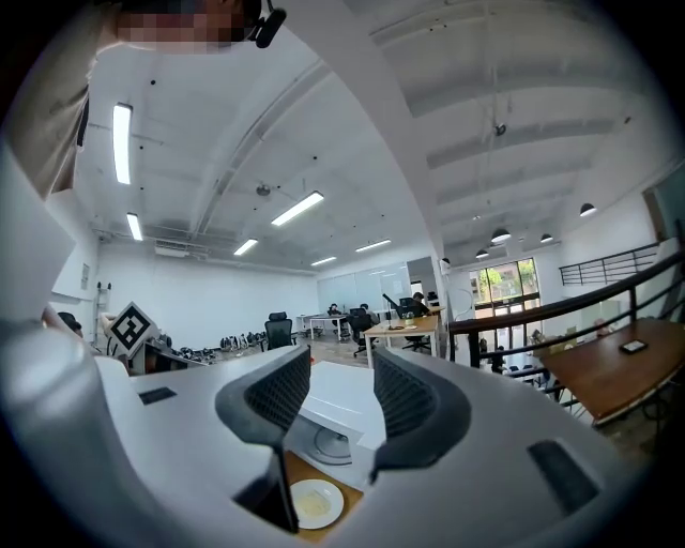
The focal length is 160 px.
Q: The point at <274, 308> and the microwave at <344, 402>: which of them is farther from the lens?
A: point at <274, 308>
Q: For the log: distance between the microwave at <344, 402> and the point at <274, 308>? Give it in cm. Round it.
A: 549
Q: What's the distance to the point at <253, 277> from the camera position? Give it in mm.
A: 4991
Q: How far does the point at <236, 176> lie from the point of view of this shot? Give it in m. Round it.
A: 2.07
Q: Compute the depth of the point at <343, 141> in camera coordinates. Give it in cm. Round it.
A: 207
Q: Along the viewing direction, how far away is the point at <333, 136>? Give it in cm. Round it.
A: 197
